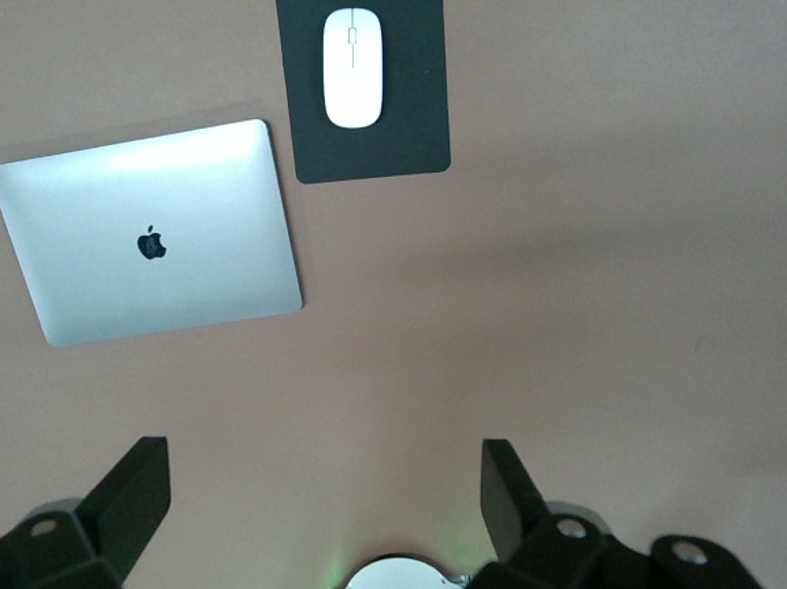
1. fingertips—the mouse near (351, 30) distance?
0.448 metres.
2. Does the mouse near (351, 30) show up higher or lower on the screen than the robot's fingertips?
Higher.
